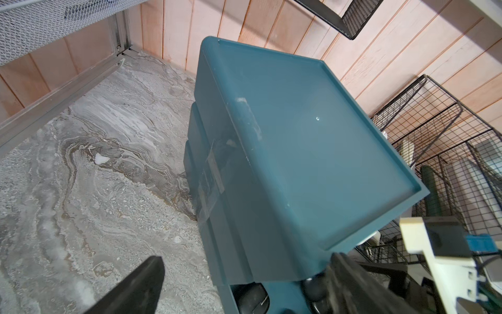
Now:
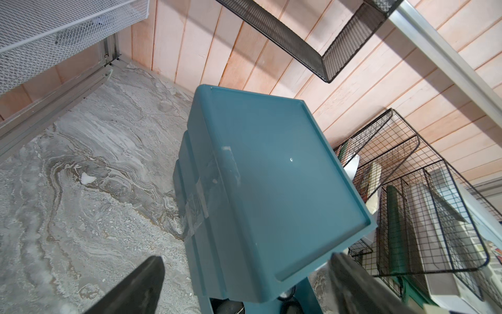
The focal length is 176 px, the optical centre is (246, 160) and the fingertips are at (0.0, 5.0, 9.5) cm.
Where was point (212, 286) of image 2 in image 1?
[234, 269]
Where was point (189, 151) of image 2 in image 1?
[198, 121]
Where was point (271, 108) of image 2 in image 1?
[287, 66]
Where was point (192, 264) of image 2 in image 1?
[208, 247]
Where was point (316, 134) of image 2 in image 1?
[342, 94]
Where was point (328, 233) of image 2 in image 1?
[372, 200]
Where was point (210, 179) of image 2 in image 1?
[223, 141]
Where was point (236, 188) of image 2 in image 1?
[257, 142]
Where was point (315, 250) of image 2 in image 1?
[361, 217]
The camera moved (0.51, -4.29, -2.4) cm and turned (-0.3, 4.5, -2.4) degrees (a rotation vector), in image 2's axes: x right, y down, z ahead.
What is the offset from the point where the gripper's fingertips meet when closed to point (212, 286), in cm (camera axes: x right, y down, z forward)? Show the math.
Same point in image 1: (234, 269)
Lens distortion: small, but non-square pixels can throw off triangulation
Depth by eye ≈ 19.6 cm
Right of the camera ≈ -3.7 cm
Down from the camera ≈ 13.1 cm
Offset = (right, down, depth) − fingertips = (-3.7, 13.1, 19.6) − (0.0, 5.0, 9.5) = (-3.7, 8.1, 10.1) cm
Between the fingers? no
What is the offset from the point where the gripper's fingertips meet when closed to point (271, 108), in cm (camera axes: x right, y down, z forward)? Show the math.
Same point in image 1: (287, 66)
Lens distortion: small
With the camera's turn undone = (287, 66) rotated by (0.3, -4.5, 2.4) degrees = (277, 68)
Disparity in y = 68 − 108 = -40 px
Pixels from centre = 68 − 160 = -92 px
Depth = (focal length × move down − pixels from centre × move ahead) ÷ disparity = (176 × (-4.29) − (-92) × (-2.4)) ÷ (-40) = (-755.04 − 220.8) ÷ (-40) = -975.84 ÷ (-40) = 24.4 cm
Right of the camera ≈ 3.5 cm
Down from the camera ≈ -6.7 cm
Offset = (right, down, depth) − fingertips = (3.5, -6.7, 24.4) − (0.0, 5.0, 9.5) = (3.5, -11.7, 14.9) cm
Between the fingers? no
